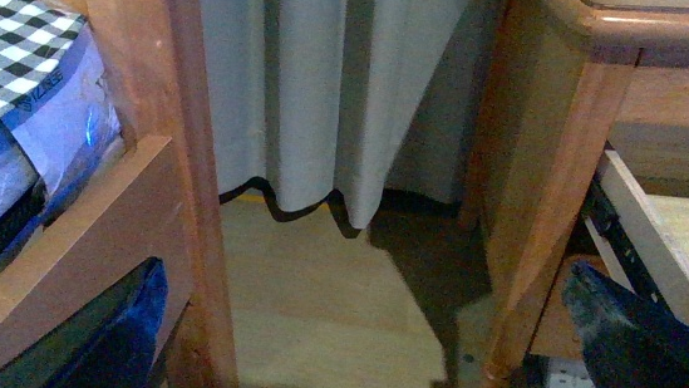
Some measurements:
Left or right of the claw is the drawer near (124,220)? left
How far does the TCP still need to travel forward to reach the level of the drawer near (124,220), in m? 0.184 meters
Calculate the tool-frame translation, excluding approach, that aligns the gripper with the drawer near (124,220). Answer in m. left by 0.132 meters / down by 0.115 meters
